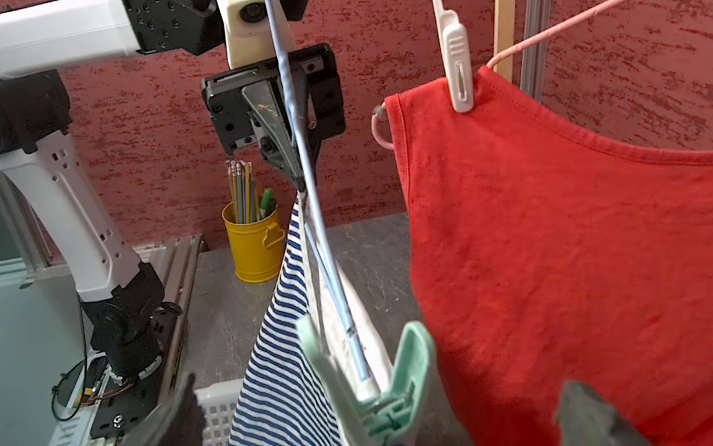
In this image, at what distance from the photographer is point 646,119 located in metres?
0.635

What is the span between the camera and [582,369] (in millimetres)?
375

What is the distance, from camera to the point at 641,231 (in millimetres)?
304

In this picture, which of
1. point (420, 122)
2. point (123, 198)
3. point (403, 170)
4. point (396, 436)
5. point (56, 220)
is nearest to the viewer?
point (396, 436)

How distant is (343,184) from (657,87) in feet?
1.930

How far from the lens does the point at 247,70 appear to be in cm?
32.3

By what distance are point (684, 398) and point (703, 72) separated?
15.31 inches

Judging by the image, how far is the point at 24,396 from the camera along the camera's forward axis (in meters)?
0.667

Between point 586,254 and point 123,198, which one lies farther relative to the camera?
point 123,198

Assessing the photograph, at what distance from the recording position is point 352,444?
140mm

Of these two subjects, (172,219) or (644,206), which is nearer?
(644,206)

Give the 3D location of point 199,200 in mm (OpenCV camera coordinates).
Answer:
(-314, -47, 910)

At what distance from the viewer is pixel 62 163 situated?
51.2 centimetres

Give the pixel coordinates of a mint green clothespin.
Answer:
(388, 405)

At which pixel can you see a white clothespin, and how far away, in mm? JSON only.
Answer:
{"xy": [458, 55], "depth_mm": 251}

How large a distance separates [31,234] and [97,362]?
33.1 centimetres

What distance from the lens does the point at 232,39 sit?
11.45 inches

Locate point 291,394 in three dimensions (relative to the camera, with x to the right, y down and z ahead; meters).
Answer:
(-0.052, 0.129, 0.391)

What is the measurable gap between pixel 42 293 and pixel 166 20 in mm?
670
